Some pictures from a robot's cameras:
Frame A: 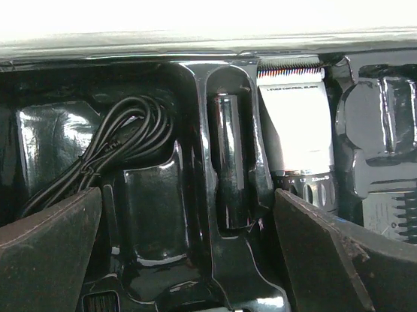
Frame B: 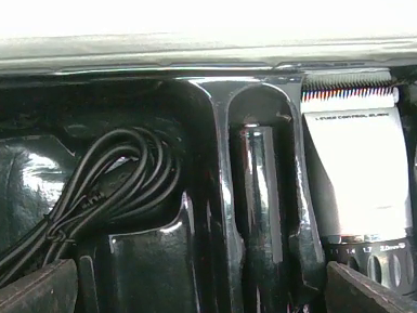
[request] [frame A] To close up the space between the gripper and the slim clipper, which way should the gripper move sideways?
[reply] right
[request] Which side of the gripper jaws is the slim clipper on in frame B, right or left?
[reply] right
